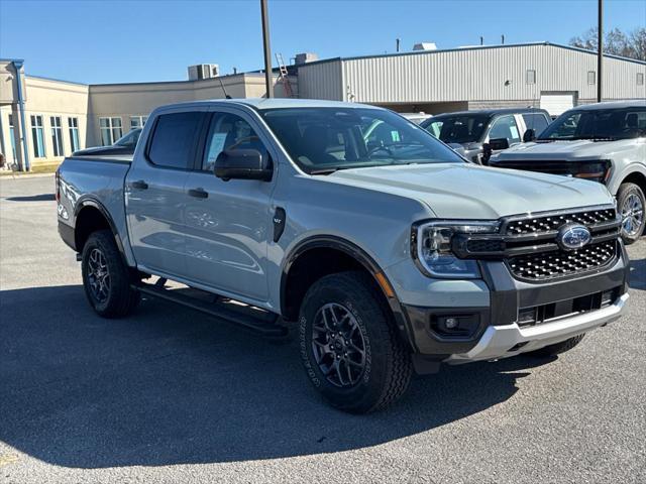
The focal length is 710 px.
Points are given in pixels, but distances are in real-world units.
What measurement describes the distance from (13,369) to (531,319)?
390cm

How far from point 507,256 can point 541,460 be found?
3.55ft

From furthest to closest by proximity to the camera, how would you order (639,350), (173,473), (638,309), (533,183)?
(638,309), (639,350), (533,183), (173,473)

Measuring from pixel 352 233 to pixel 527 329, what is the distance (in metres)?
1.12

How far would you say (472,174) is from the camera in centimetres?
475

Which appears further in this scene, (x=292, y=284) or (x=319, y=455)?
(x=292, y=284)

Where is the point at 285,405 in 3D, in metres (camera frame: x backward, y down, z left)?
(-4.59, 1.06, 0.25)

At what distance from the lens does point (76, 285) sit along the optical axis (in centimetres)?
868

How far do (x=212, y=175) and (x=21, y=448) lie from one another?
2347mm

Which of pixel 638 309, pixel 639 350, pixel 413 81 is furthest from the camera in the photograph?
pixel 413 81

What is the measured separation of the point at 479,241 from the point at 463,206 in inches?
9.0

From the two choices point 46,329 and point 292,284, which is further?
point 46,329

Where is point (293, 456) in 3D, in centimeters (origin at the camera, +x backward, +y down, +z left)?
(-386, 117, 16)

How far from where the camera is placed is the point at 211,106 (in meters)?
5.80

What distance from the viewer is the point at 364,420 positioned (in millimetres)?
4293

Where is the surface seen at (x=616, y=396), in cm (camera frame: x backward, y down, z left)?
(-451, 99, -187)

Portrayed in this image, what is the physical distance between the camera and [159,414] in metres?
4.48

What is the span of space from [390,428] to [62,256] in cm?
795

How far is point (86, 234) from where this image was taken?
7539 millimetres

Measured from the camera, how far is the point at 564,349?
17.1 ft

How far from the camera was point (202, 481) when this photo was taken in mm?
3621

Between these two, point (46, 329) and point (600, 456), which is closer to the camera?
point (600, 456)

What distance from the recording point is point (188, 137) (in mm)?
5949
